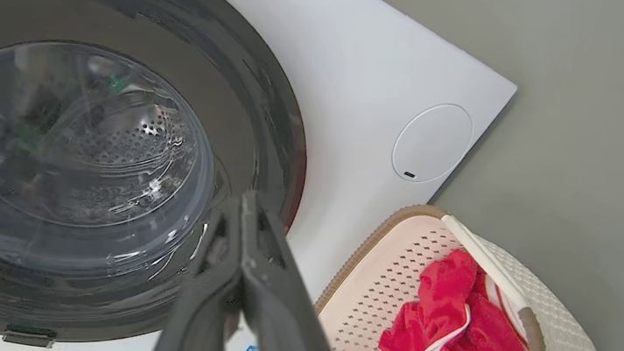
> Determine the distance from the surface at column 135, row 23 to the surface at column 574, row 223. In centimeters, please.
52.6 centimeters.
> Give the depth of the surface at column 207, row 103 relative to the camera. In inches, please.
17.9 inches.
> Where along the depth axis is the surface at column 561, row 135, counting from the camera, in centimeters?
58.6 centimeters.
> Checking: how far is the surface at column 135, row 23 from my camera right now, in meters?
0.383 meters.
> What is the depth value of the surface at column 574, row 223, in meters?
0.539 meters.
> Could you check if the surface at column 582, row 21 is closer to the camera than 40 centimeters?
Nope.
